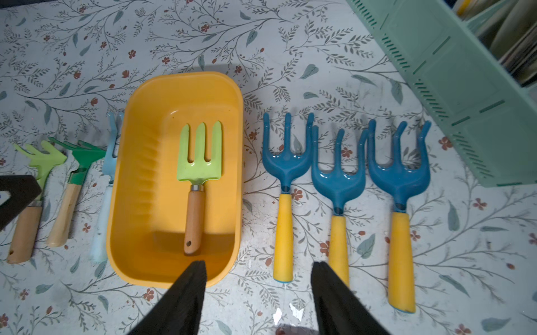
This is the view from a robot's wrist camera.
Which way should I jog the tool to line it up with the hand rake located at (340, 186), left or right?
right
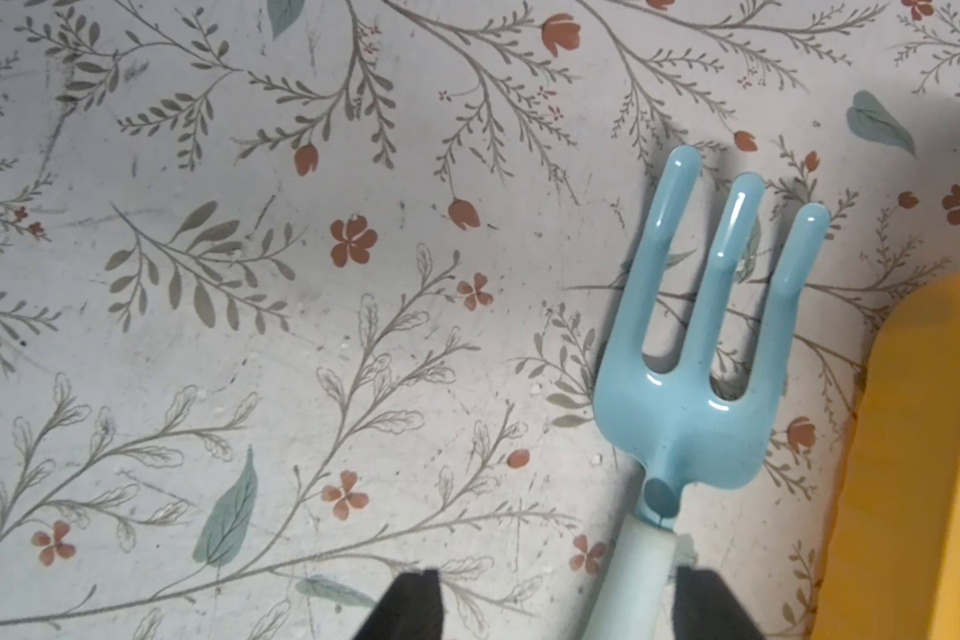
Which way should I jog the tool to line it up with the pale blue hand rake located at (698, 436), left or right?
right
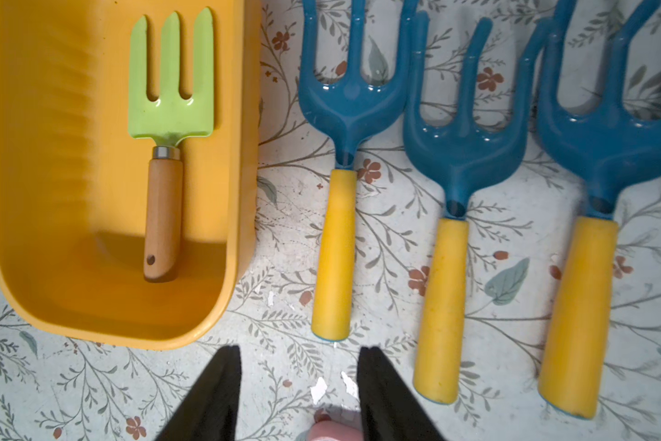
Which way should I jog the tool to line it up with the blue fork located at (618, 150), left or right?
right
